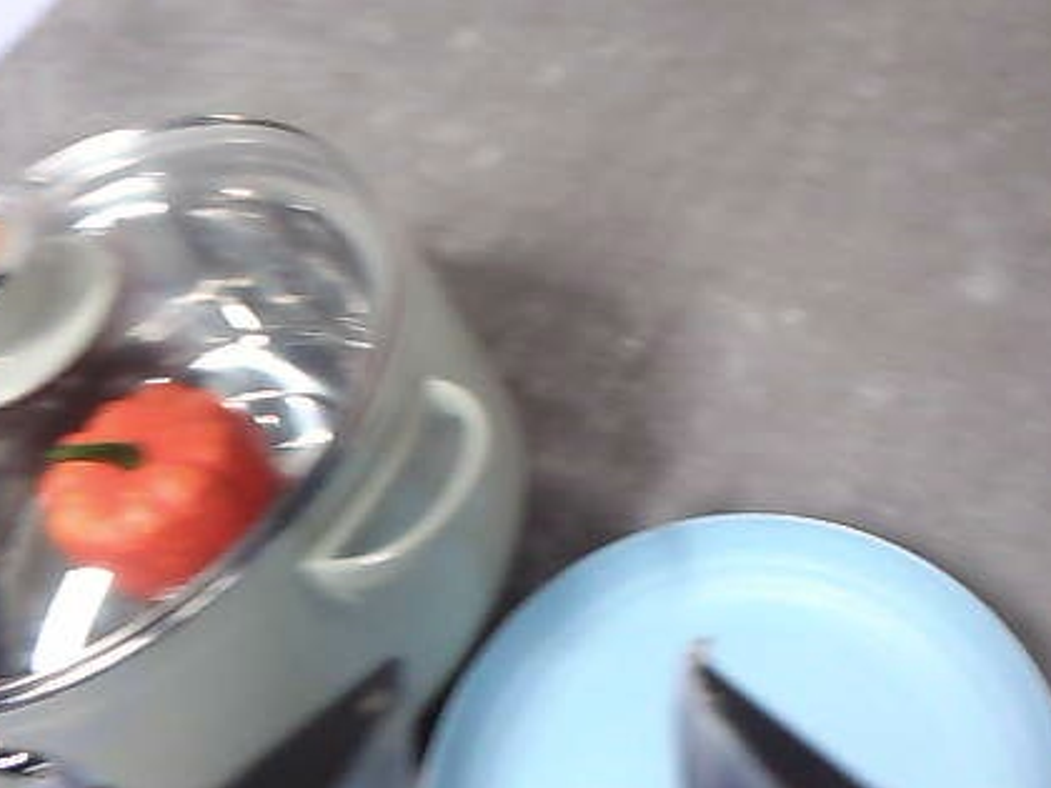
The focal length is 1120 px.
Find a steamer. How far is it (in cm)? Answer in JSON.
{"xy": [349, 574], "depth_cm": 31.9}
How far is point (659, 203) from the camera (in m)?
0.534
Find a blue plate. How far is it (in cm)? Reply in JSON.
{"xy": [864, 669], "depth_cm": 37.3}
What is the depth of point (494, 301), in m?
0.532
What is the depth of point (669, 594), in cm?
40.7
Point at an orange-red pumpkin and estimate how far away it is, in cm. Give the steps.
Location: (153, 484)
Endpoints: (67, 559), (243, 415)
Size in the image = √((243 - 67)² + (559 - 415)²) = 227 px
Real size ≈ 7.8 cm
Distance from the camera = focal length × real size / size in the image = 1120 × 7.8 / 227 = 38.5 cm
